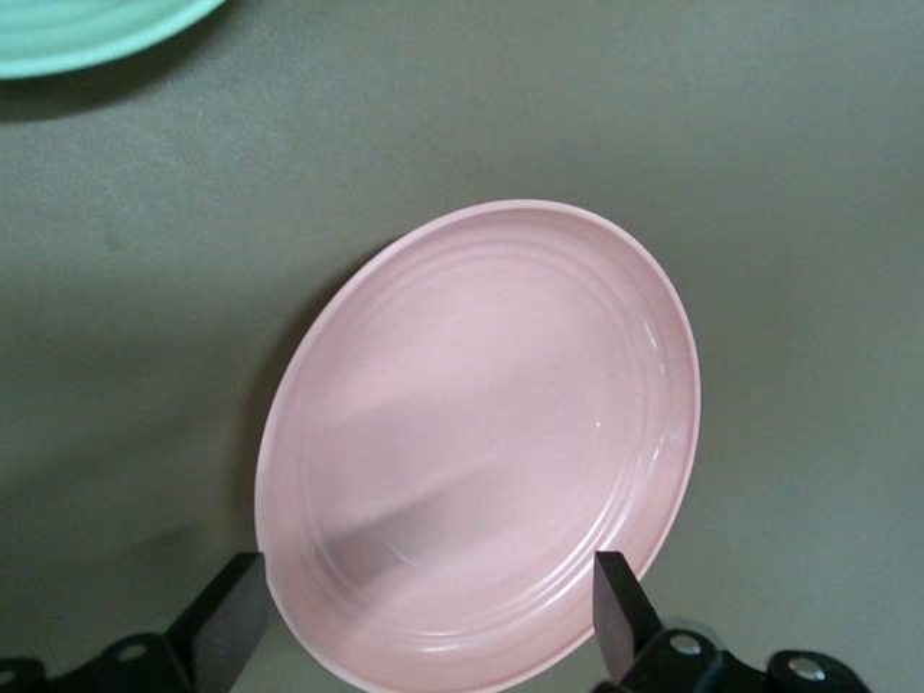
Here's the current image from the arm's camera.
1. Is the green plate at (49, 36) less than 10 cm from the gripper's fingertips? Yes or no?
No
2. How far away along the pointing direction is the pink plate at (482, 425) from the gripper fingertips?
6.9 cm
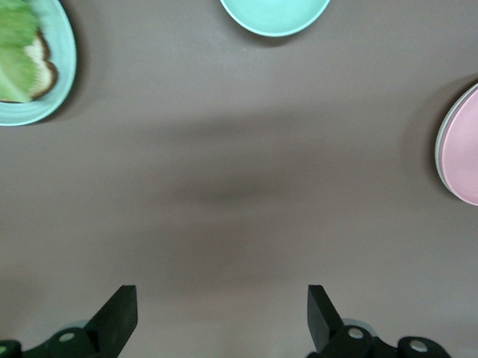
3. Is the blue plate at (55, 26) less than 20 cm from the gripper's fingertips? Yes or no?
No
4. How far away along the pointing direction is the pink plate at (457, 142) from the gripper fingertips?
26.2 cm
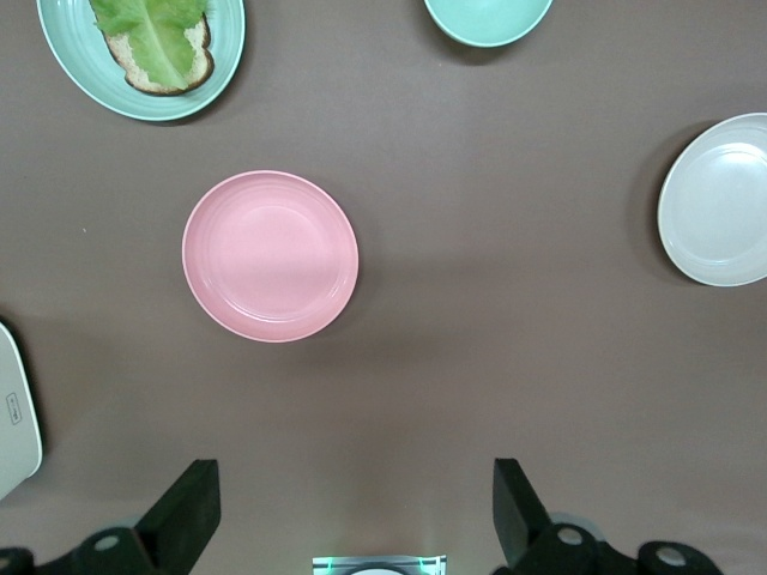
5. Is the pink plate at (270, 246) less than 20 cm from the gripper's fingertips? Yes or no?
No
